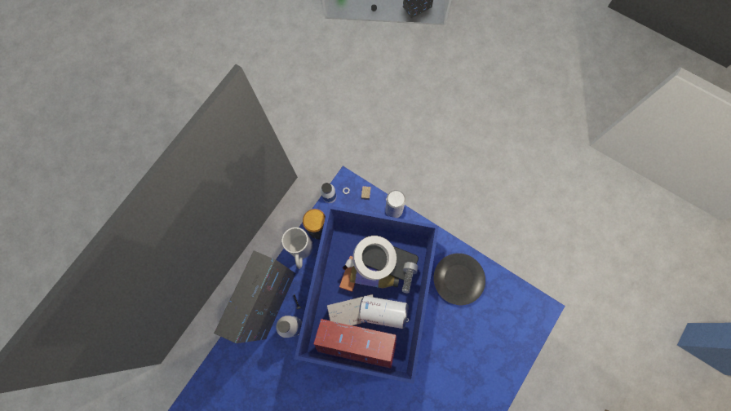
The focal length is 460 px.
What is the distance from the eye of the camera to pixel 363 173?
7.055 feet

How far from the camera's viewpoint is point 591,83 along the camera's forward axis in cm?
224.7

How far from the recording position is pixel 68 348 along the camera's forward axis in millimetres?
1265

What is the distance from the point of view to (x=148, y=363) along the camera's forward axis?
1.824 metres

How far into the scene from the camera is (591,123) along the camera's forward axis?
2.195 meters

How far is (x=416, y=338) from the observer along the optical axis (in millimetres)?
1178

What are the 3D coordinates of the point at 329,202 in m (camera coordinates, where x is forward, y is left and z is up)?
(1.407, 0.111, 0.009)

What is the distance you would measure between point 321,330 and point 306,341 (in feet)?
0.297

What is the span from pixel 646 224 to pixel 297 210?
61.97 inches

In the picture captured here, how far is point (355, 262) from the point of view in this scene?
1.214m

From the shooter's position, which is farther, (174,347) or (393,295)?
(174,347)

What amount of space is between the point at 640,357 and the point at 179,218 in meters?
1.891

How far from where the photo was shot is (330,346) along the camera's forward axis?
115.2cm

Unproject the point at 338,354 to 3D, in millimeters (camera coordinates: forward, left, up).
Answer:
(1188, 70, -384)

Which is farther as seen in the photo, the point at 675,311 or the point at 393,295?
the point at 675,311

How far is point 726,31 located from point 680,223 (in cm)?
90.6

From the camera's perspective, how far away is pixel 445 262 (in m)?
1.352

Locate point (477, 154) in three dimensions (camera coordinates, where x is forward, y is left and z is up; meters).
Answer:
(2.165, -0.527, 0.239)

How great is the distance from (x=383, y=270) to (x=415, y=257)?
0.103 m

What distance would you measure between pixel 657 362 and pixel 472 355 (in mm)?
1134

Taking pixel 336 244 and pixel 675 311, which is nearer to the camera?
pixel 336 244
